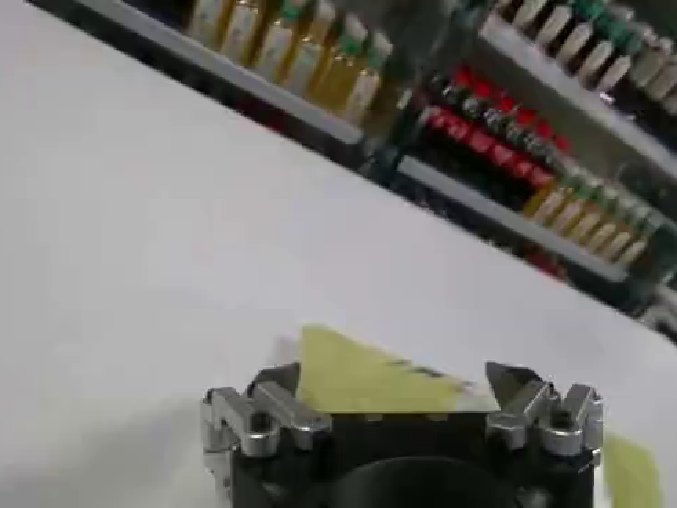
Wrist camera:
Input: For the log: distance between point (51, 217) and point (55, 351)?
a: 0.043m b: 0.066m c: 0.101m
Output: c
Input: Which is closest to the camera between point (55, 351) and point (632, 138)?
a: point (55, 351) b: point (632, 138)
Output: a
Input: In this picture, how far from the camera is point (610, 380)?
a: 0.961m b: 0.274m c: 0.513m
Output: c
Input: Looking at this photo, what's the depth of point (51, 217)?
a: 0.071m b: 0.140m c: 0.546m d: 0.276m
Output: d
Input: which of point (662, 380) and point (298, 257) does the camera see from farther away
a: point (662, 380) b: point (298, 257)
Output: a
